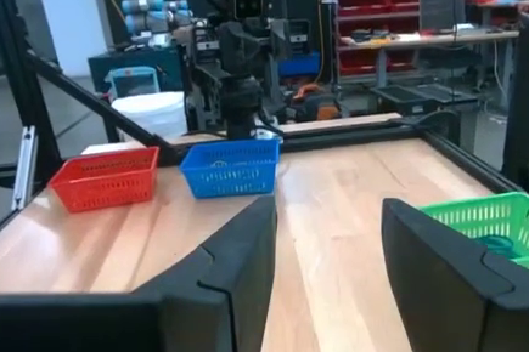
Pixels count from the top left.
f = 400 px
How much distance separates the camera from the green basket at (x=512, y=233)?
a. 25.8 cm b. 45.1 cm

b

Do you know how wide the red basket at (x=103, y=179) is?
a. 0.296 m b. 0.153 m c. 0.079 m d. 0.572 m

b

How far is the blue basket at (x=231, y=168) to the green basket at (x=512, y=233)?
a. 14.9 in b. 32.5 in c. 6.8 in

a

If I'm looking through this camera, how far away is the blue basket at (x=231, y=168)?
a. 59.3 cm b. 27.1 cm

a

